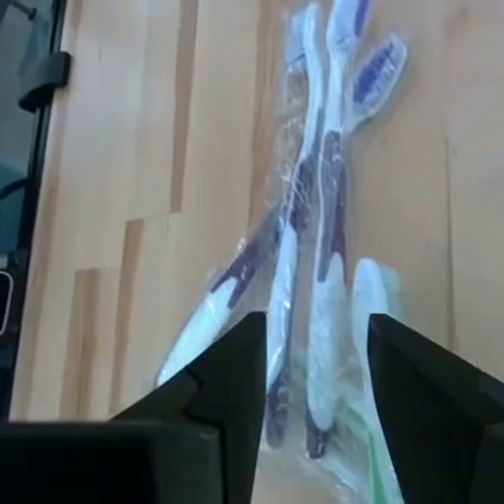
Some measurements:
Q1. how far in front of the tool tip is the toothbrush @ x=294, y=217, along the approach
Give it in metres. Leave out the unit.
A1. 0.074

